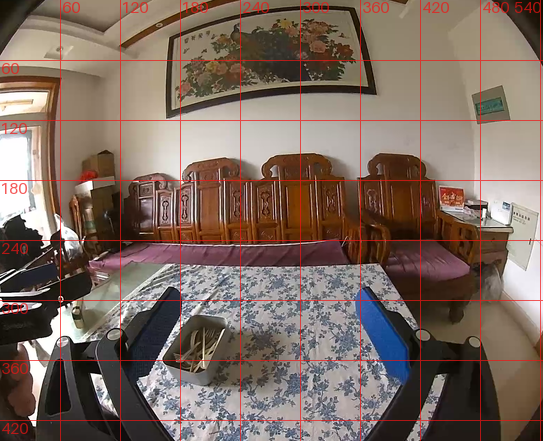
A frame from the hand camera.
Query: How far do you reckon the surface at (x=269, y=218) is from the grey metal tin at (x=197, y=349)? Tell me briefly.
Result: Best guess: 1.21 metres.
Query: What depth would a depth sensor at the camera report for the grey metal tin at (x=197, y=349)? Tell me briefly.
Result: Depth: 0.47 metres.
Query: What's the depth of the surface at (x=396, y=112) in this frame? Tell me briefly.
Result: Approximately 1.35 metres.
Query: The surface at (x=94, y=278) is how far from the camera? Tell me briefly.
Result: Somewhere near 1.38 metres.
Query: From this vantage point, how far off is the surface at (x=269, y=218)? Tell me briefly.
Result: Looks like 1.61 metres.
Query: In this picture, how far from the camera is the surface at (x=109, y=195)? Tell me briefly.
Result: About 1.78 metres from the camera.
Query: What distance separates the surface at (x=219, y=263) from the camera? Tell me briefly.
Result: 1.31 metres or so.
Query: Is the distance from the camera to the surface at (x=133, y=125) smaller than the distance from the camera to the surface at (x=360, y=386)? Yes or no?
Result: no
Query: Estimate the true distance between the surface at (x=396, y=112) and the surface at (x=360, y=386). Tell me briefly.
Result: About 1.80 metres apart.
